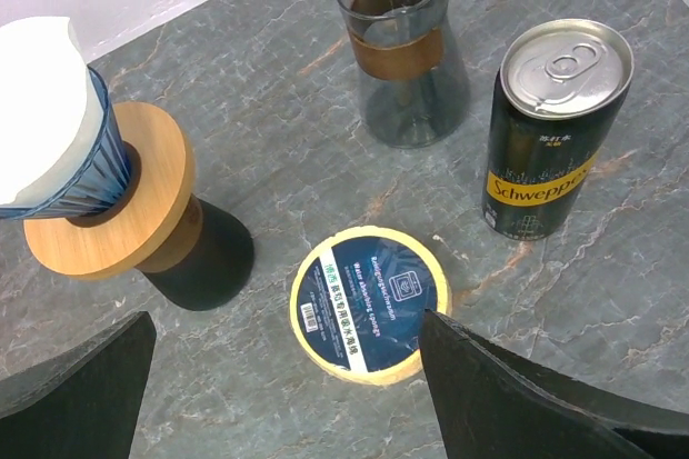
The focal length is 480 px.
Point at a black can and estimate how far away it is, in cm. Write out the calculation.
Location: (562, 78)
Endpoints: (493, 101), (597, 151)
Size in the image = sqrt((597 - 493)^2 + (151 - 101)^2) = 115 px
Physical size ≈ 5.6 cm
Distance = focal length * physical size / size in the image = 480 * 5.6 / 115 = 23.4 cm
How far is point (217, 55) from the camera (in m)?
0.511
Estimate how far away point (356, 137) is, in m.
0.416
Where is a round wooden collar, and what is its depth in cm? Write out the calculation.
Location: (91, 252)
Endpoints: (62, 273), (177, 124)
Size in the image = sqrt((177 - 62)^2 + (273 - 124)^2) = 188 px
Physical size ≈ 11.2 cm
Distance = focal length * physical size / size in the image = 480 * 11.2 / 188 = 28.6 cm
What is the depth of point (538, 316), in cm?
31.8
